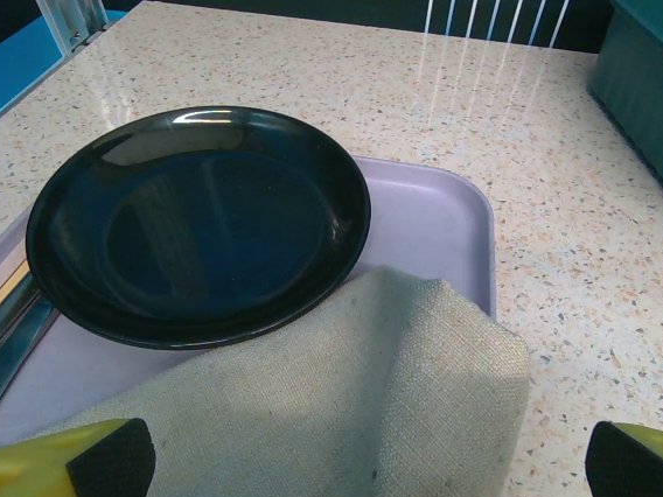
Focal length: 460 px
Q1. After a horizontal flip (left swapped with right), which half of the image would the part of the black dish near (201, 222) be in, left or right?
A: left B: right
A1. B

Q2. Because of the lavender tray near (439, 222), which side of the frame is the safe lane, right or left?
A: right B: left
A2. B

